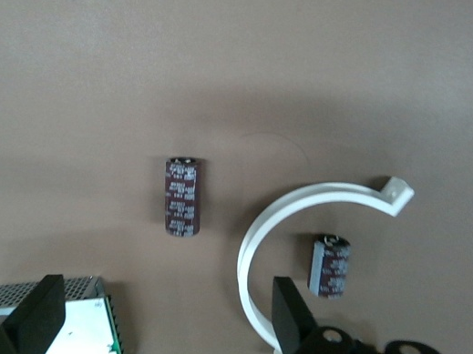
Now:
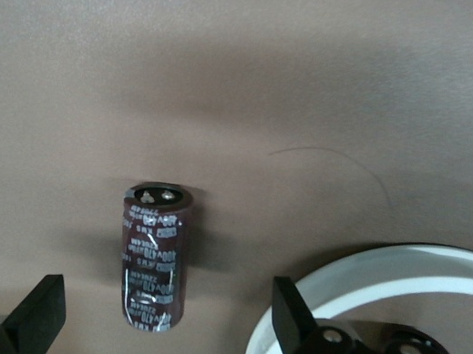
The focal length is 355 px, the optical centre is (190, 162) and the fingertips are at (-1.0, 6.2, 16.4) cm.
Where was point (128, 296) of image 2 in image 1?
[169, 217]
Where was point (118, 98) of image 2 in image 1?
[158, 112]
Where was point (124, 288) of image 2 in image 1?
[166, 213]
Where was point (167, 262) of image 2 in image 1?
[190, 194]
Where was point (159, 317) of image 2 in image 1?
[187, 226]
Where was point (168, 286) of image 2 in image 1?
[191, 207]
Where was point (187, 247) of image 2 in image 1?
[199, 189]
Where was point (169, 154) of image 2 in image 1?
[186, 141]
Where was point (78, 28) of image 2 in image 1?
[137, 77]
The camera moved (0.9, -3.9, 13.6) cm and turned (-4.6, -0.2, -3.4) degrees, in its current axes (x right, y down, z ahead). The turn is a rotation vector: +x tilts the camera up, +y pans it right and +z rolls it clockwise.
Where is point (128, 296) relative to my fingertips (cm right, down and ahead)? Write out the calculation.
Match in image 1: (169, 217)
Lens distortion: small
Without the rotation = (169, 217) rotated by (4.6, 0.2, 3.4) degrees = (168, 187)
Parallax in y = 187 − 296 = -109 px
Pixels from centre = 187 − 162 = 25 px
Depth = (focal length × move down − pixels from centre × move ahead) ÷ parallax = (355 × (-3.9) − 25 × 13.6) ÷ (-109) = (-1384.5 − 340) ÷ (-109) = -1724.5 ÷ (-109) = 15.8 cm
Right of the camera = (x − centre x) × depth ÷ focal length = (128 − 190) × 15.8 ÷ 355 = -2.8 cm
Down from the camera = (y − centre y) × depth ÷ focal length = (296 − 162) × 15.8 ÷ 355 = 6.0 cm
From the fingertips = (right, down, depth) − fingertips = (-2.8, 6.0, 15.8) − (-1.0, 6.2, 16.4) = (-1.8, -0.2, -0.6) cm
Between the fingers? yes
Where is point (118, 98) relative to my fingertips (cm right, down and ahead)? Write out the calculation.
Match in image 1: (158, 112)
Lens distortion: small
Without the rotation = (158, 112) rotated by (4.6, 0.2, 3.4) degrees = (163, 81)
Parallax in x = 163 − 118 = 45 px
Pixels from centre = 163 − 190 = -27 px
Depth = (focal length × move right − pixels from centre × move ahead) ÷ parallax = (355 × 0.9 − (-27) × 13.6) ÷ 45 = (319.5 − (-367.2)) ÷ 45 = 686.7 ÷ 45 = 15.3 cm
Right of the camera = (x − centre x) × depth ÷ focal length = (118 − 190) × 15.3 ÷ 355 = -3.1 cm
Down from the camera = (y − centre y) × depth ÷ focal length = (98 − 162) × 15.3 ÷ 355 = -2.8 cm
From the fingertips = (right, down, depth) − fingertips = (-3.1, -2.8, 15.3) − (-1.0, 6.2, 16.4) = (-2.1, -9.0, -1.1) cm
Between the fingers? no
